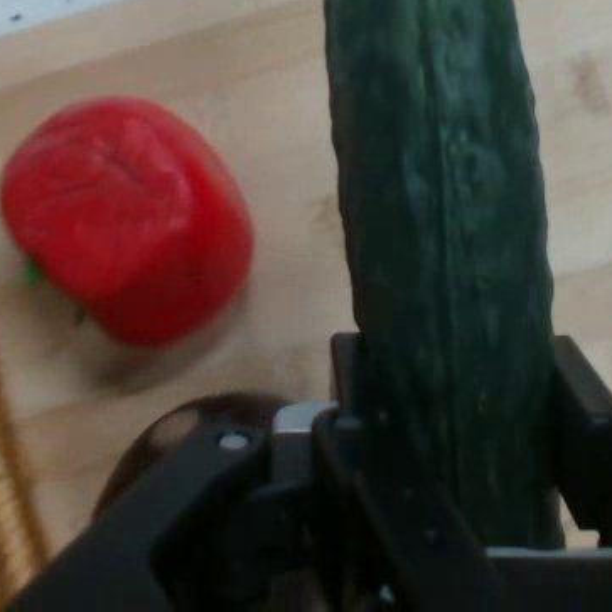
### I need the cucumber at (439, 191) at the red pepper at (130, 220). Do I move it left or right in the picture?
Left

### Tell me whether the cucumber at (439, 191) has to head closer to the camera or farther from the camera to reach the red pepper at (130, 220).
Farther

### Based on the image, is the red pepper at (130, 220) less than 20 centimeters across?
Yes

